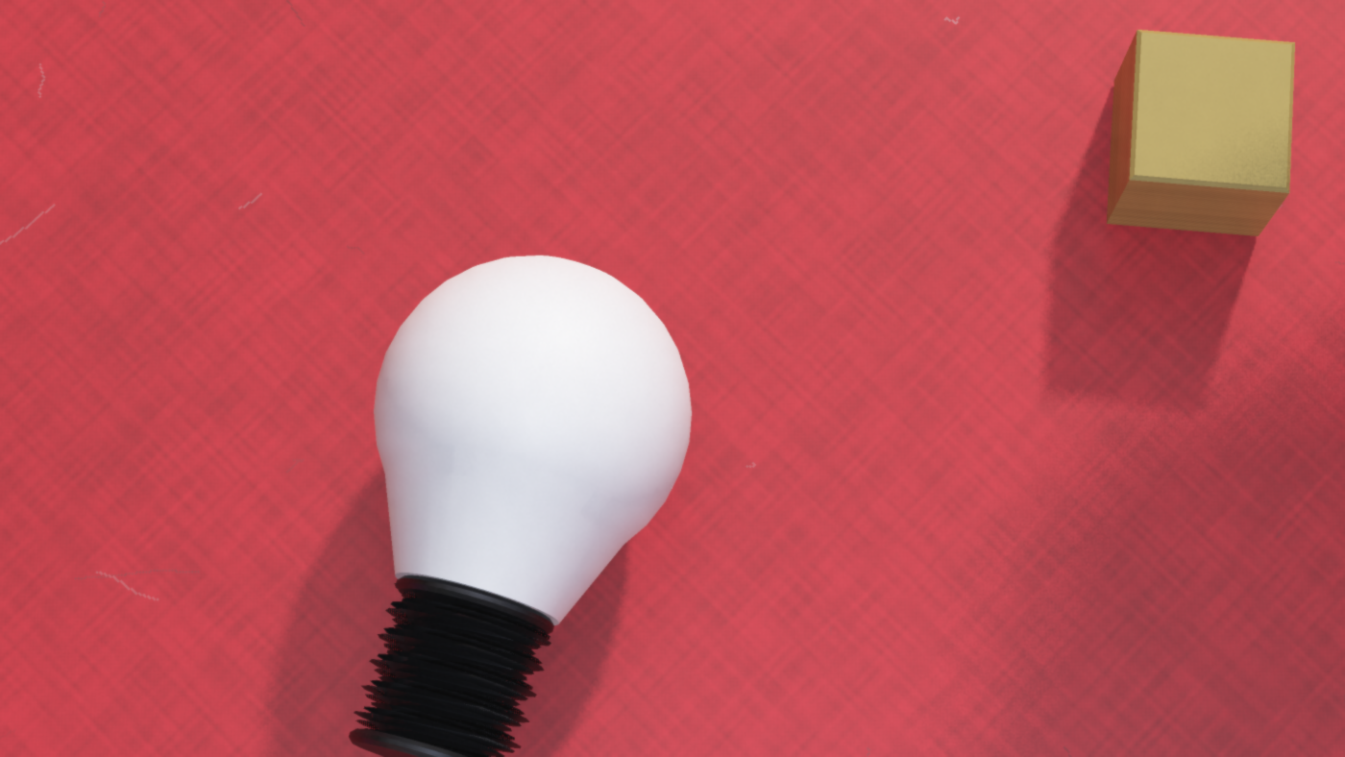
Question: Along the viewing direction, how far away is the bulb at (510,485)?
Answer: 40.3 centimetres.

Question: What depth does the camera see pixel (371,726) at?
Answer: 41.5 centimetres.

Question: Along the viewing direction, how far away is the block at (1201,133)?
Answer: 43.5 centimetres.

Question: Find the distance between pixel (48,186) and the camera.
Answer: 46.0 centimetres.

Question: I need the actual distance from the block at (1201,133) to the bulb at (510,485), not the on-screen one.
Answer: 12.4 centimetres.

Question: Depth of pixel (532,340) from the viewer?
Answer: 40.4 centimetres.

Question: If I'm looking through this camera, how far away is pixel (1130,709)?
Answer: 43.9 centimetres.

